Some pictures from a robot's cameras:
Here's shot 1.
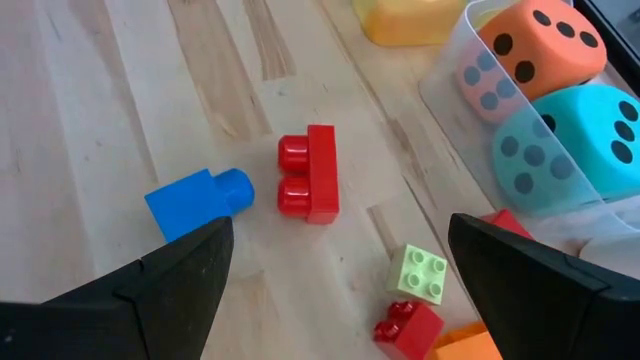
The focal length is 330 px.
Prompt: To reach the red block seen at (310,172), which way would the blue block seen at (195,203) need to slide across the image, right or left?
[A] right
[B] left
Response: [A] right

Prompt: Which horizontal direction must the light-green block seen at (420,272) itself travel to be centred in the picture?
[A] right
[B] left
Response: [B] left

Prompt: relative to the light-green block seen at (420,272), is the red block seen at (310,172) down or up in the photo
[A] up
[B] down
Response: [A] up

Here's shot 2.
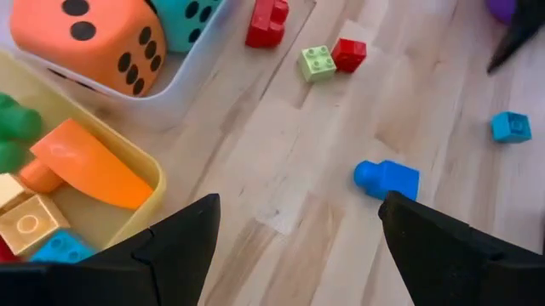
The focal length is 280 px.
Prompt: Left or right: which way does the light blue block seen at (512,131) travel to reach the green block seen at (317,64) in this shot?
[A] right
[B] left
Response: [B] left

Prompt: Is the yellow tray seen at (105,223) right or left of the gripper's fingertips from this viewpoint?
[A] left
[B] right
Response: [A] left

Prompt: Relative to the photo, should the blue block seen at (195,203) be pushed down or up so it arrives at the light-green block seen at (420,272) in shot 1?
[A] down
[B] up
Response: [A] down

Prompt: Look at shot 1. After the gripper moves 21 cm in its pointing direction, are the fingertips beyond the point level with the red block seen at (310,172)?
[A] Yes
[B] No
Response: [A] Yes

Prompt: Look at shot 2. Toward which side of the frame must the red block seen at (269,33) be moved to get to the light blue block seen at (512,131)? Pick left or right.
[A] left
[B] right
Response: [B] right

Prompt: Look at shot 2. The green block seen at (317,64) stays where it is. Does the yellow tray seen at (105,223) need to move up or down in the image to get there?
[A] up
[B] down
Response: [A] up

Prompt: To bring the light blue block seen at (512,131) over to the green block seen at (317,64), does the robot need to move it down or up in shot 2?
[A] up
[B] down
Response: [A] up

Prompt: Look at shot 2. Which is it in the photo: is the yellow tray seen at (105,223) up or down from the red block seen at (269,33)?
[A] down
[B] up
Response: [A] down

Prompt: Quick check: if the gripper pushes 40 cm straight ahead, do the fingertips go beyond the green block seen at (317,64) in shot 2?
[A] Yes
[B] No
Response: [A] Yes

